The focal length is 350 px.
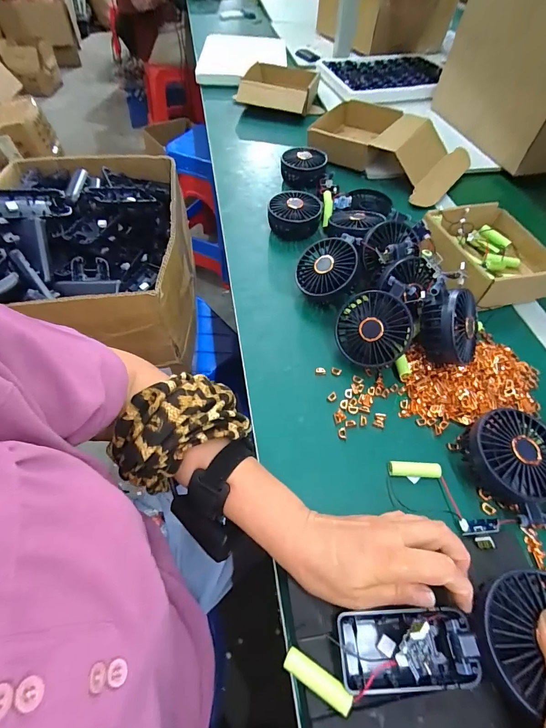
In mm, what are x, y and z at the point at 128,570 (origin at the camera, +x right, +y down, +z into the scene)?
(-94, 134, 225)

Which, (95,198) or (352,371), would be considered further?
(95,198)

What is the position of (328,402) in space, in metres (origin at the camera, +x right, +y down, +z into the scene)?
(0.064, 0.044, 0.403)

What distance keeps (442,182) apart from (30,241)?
0.691m

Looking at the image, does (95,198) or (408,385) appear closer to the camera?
(408,385)

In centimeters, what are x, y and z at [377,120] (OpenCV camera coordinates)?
(23.3, -54.2, 77.3)

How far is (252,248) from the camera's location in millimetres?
561

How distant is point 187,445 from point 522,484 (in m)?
0.299

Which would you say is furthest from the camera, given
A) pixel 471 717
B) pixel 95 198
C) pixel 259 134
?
pixel 259 134

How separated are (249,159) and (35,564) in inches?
29.29

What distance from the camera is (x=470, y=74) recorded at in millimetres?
784

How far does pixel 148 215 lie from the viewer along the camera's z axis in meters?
0.536

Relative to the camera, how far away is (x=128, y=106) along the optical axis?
6.967 feet

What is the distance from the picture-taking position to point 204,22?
1.432 meters

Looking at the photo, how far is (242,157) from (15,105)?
1399 millimetres

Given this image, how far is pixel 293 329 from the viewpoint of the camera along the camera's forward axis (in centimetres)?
47.5

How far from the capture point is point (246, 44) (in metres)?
1.085

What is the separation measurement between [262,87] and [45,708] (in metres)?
1.018

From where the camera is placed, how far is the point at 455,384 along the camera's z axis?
16.08 inches

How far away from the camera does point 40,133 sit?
59.92 inches

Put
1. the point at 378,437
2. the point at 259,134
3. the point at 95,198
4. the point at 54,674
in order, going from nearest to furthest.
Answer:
the point at 54,674 → the point at 378,437 → the point at 95,198 → the point at 259,134

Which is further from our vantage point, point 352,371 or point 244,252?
point 244,252

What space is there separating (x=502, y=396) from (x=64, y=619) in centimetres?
45.1
